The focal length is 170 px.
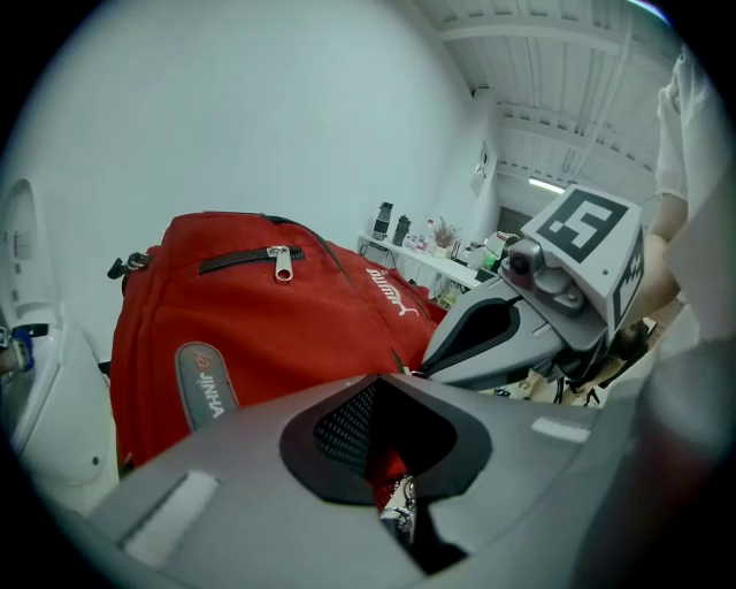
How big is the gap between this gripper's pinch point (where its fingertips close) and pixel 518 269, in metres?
0.13

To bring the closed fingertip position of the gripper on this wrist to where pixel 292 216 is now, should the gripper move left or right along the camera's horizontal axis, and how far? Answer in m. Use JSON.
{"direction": "left", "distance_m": 0.386}

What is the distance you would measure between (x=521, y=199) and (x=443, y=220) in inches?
151.49

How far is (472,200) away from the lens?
1.68 m

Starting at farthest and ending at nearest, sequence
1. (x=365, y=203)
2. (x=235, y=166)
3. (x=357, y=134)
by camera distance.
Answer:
(x=365, y=203), (x=357, y=134), (x=235, y=166)

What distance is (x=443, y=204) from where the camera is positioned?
1607 millimetres

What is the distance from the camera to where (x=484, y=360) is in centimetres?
9.8

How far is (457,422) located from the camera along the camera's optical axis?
52mm

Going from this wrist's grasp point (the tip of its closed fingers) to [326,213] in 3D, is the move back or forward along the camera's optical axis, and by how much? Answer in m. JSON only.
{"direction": "forward", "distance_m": 0.778}

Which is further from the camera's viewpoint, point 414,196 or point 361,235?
point 414,196

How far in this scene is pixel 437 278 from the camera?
204.3cm

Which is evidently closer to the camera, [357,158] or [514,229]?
[357,158]

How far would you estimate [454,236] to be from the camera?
110.2cm

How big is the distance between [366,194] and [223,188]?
778mm

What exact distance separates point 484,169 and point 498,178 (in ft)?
7.08

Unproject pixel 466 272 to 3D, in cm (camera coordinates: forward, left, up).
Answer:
(98.6, -59.6, 12.8)

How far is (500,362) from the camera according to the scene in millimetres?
90

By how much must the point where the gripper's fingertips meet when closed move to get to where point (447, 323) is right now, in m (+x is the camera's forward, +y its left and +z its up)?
(0.035, -0.061, 0.026)

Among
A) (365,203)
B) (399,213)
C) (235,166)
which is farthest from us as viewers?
(399,213)

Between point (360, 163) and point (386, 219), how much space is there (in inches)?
14.27

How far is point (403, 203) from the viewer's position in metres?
1.27

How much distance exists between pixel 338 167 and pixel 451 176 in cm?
133.7

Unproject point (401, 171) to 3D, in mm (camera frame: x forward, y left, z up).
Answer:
(1099, -234, 877)

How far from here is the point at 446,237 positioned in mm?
1103

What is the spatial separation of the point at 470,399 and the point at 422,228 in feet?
5.84

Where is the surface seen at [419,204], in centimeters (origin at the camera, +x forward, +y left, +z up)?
(141.1, -43.9, 78.7)
